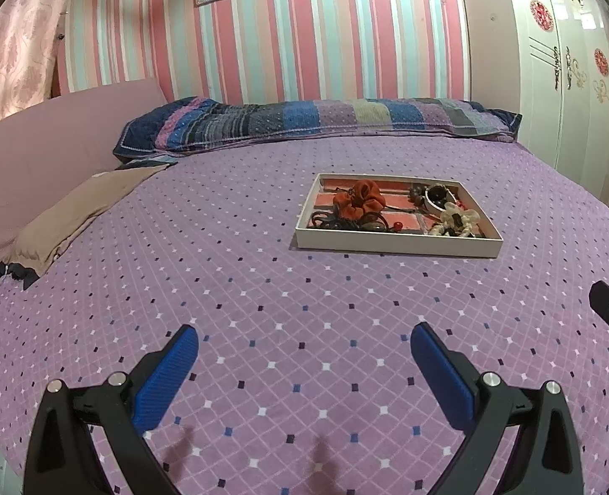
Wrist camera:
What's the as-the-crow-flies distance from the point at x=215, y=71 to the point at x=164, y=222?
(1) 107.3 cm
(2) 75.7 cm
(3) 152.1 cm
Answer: 3
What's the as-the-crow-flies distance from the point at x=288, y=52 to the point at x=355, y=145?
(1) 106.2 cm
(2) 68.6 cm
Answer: 1
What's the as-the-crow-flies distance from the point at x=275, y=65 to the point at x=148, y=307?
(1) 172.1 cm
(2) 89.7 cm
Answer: 1
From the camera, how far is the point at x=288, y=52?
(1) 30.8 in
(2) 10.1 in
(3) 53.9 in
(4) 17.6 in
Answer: 3
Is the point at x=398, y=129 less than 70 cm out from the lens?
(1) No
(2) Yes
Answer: 1
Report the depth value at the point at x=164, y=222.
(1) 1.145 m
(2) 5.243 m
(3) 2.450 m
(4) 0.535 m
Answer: 4
